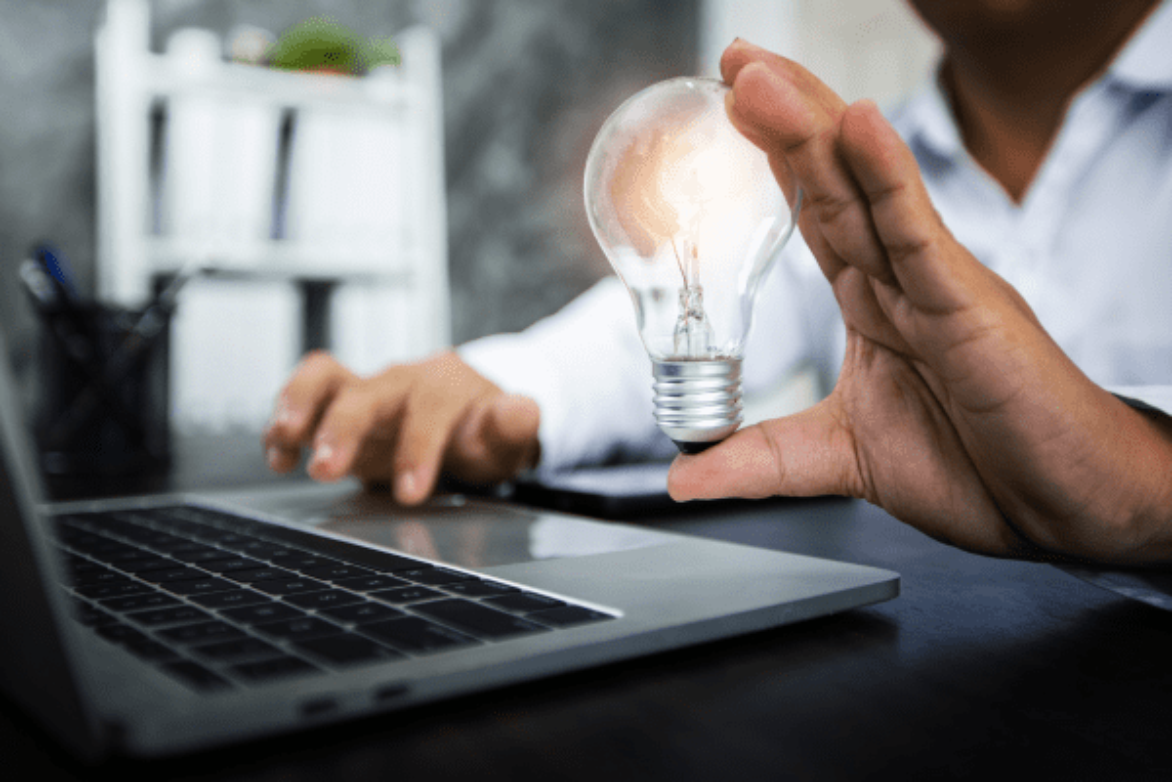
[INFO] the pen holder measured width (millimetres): 88
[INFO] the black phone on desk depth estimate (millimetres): 675
